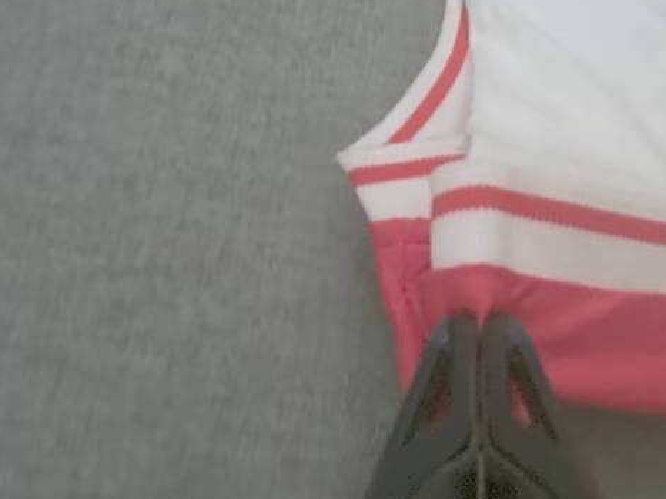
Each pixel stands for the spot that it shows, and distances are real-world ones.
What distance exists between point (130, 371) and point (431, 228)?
60 millimetres

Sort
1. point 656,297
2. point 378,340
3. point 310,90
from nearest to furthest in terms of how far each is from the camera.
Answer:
point 656,297, point 378,340, point 310,90

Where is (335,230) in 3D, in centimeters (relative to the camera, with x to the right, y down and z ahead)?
(0.1, -0.4, 14.7)

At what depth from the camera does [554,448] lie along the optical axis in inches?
2.93

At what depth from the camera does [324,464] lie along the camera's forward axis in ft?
0.42

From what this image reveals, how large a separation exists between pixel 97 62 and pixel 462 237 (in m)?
0.09

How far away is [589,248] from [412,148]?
43mm

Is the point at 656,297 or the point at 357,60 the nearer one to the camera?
the point at 656,297

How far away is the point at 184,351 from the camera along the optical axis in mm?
135

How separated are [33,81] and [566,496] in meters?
0.13

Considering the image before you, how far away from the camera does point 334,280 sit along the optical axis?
0.14m

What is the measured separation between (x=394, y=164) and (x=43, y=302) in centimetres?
6.9

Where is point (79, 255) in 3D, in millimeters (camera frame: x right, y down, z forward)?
(-46, 1, 141)

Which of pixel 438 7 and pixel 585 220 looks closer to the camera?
pixel 585 220

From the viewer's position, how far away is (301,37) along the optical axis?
0.548ft

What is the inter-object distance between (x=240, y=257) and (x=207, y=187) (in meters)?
0.02

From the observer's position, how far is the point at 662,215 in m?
0.12

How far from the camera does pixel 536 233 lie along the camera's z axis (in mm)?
114

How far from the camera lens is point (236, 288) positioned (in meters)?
0.14

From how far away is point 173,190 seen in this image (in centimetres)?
14.8

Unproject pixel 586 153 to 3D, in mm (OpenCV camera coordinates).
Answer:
(54, -21, 143)

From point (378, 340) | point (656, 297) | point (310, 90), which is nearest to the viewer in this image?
point (656, 297)

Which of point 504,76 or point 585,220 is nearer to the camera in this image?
point 585,220
